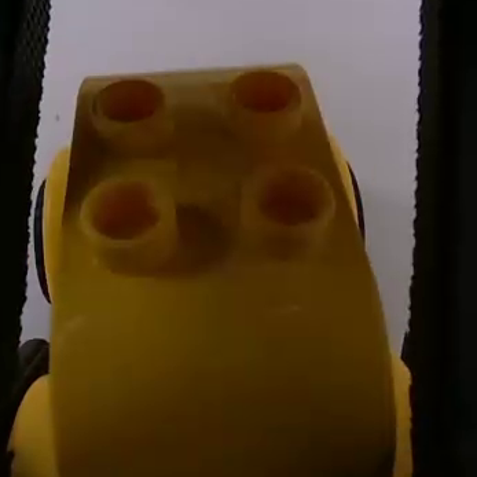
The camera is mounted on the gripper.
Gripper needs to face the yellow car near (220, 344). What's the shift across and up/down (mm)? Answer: 1 millimeter to the left; 30 millimeters up
